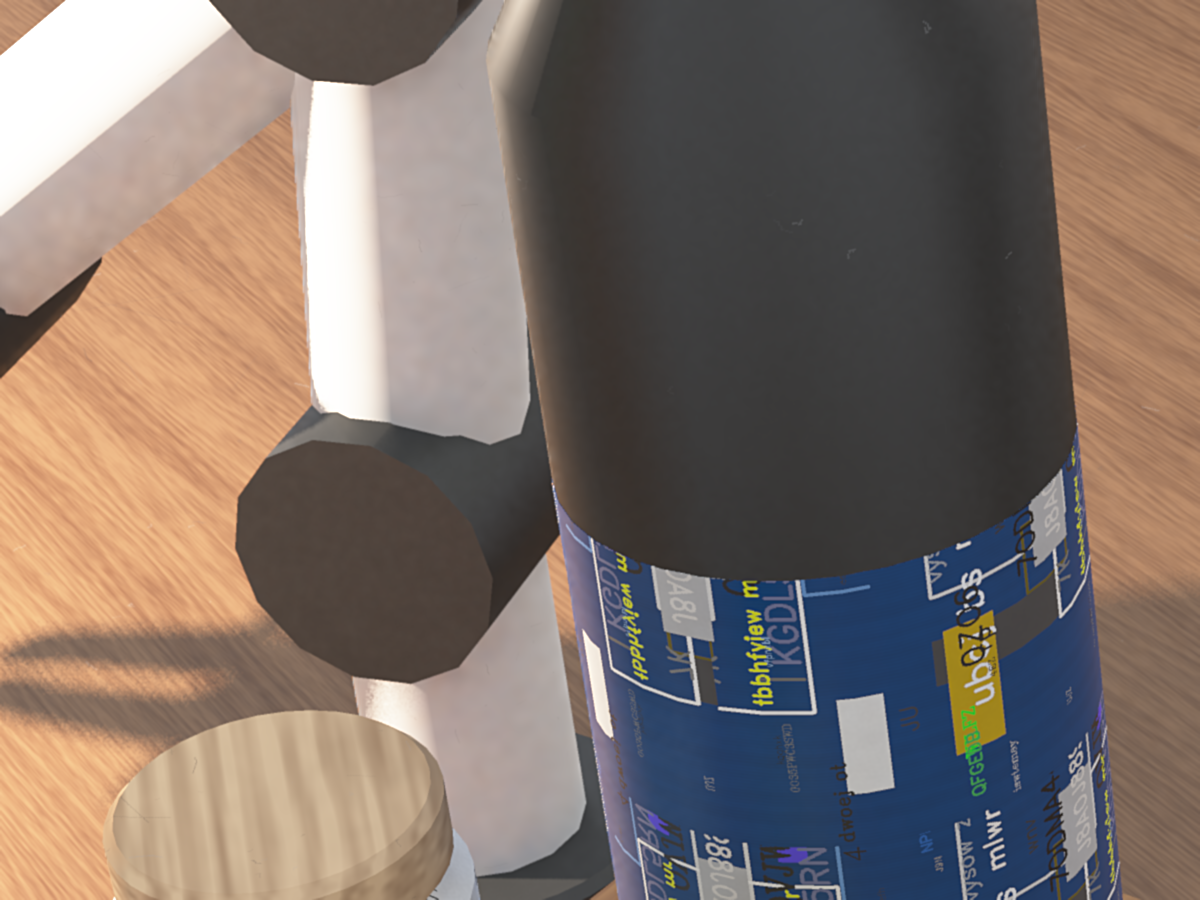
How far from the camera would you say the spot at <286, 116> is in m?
2.47
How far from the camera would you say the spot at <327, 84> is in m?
1.63
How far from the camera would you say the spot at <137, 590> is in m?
2.07
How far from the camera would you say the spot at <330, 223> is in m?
1.66
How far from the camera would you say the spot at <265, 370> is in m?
2.23
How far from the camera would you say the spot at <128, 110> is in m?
1.66
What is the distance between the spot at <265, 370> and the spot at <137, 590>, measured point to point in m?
0.19
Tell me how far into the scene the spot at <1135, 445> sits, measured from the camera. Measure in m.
2.07
